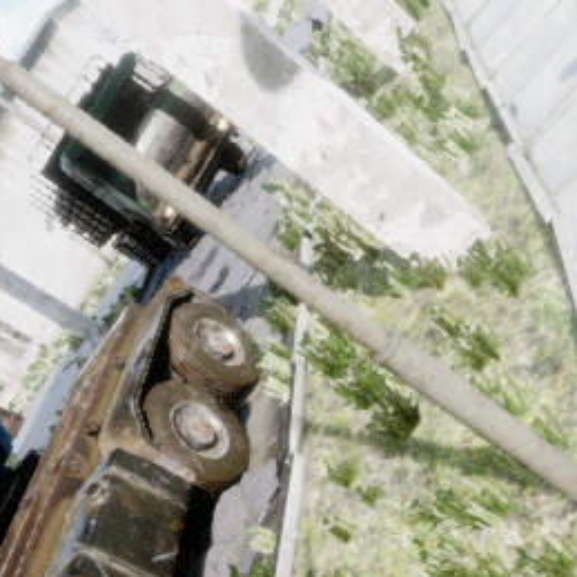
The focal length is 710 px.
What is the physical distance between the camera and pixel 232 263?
13871 millimetres

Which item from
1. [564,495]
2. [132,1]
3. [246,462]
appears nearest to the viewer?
[564,495]

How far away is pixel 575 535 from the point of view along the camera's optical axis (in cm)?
329

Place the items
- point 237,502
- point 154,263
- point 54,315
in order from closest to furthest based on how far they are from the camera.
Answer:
point 237,502 → point 54,315 → point 154,263

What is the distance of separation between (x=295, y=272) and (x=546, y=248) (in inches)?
109

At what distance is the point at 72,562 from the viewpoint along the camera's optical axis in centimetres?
502

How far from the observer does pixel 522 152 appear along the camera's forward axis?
249 inches

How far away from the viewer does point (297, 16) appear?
27.3m

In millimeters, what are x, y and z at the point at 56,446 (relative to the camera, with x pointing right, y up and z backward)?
(-2543, -1766, -7647)

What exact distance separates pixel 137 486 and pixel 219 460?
1.38 meters

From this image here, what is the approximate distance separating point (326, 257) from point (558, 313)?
413cm

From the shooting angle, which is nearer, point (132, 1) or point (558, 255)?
point (558, 255)

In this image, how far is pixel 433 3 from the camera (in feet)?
39.7

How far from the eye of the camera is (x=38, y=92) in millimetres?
2706

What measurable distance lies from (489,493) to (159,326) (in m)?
5.04

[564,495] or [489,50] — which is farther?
[489,50]

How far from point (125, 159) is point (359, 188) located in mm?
3233

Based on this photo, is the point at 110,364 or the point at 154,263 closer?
the point at 110,364

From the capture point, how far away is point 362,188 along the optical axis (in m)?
5.80

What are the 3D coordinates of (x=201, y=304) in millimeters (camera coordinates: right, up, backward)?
(-1064, -267, -8933)

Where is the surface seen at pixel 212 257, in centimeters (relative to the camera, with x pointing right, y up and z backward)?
(-164, 52, -1608)

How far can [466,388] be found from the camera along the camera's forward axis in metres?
3.24

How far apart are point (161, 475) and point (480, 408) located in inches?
144
